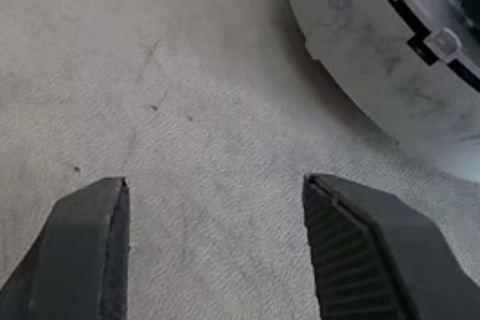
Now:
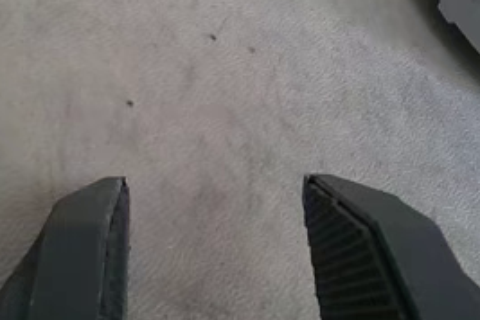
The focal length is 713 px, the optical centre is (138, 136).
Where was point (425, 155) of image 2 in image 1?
hidden
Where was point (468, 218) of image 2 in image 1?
hidden
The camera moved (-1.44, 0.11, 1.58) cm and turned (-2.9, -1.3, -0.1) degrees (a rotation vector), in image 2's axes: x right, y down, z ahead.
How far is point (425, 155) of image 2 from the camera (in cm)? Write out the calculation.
Match in image 1: hidden, so can't triangulate
Depth ~ 16.4 cm
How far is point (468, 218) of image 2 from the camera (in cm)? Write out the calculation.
Match in image 1: hidden, so can't triangulate
Depth ~ 16.0 cm
